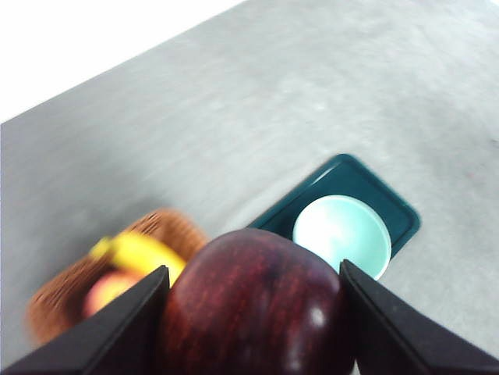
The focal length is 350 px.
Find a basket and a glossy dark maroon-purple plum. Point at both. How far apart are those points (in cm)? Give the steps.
Basket: pixel (54, 308), depth: about 38.3 cm
Glossy dark maroon-purple plum: pixel (257, 305), depth: about 9.2 cm
Gap across the image: about 23.7 cm
Depth gap = 38.3 - 9.2 = 29.1 cm
Total distance = sqrt(gap across the image^2 + depth gap^2) = sqrt(23.7^2 + 29.1^2) = 37.5 cm
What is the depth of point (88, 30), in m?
0.518
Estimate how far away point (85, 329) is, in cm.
8.2
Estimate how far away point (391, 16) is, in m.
0.741
